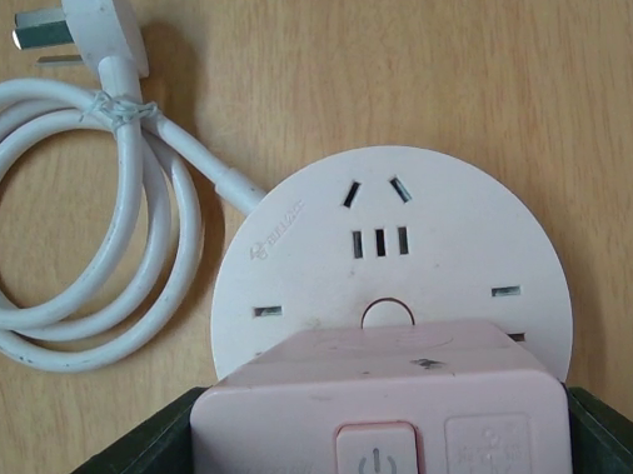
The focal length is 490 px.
Q1. Left or right: which way must the jaws travel to line up with the plug at pixel (x=95, y=19)?
A1. Pretty sure it's left.

Q2. Robot, is the socket at pixel (x=379, y=231) under 30mm from your finger tips?
A2. No

Q3. Am I supposed to move up or down in my camera frame to point at the plug at pixel (x=95, y=19)?
A3. Head up to aim at the plug at pixel (x=95, y=19).

